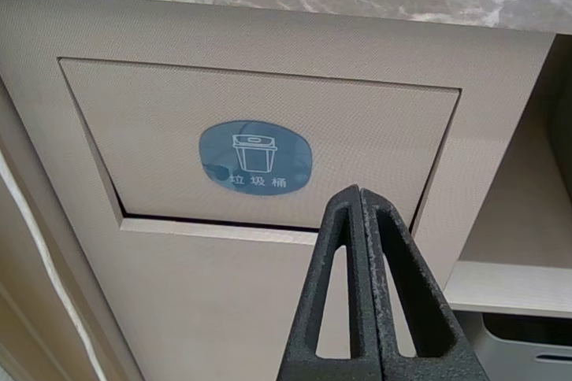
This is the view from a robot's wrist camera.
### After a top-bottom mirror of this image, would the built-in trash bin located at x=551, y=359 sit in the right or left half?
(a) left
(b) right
b

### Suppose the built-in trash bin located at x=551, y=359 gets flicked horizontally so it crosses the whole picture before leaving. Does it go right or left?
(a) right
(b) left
b

